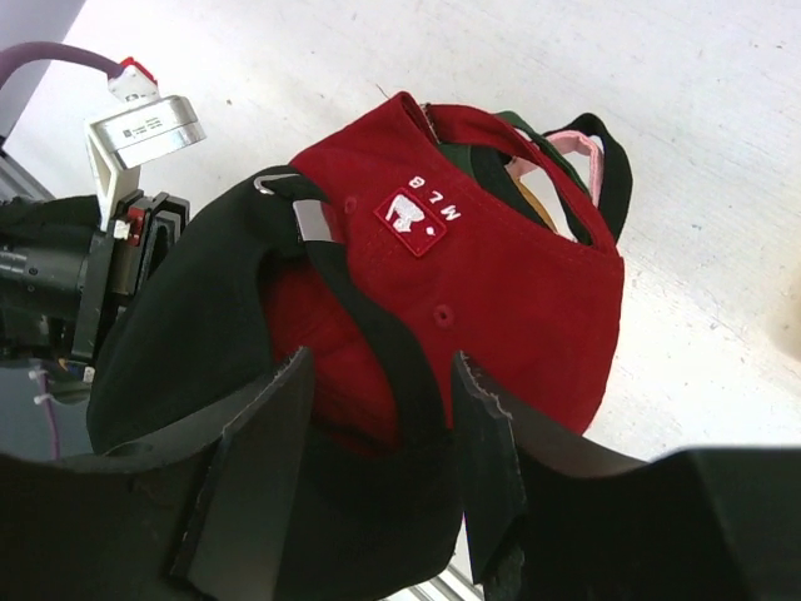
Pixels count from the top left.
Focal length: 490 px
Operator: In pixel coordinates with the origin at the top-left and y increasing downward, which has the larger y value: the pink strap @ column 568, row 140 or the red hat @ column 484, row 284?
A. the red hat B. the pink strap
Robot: A.
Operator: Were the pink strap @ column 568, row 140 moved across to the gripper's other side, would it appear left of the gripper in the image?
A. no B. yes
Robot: B.
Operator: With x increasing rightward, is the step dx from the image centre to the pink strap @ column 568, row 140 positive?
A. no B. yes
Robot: B.
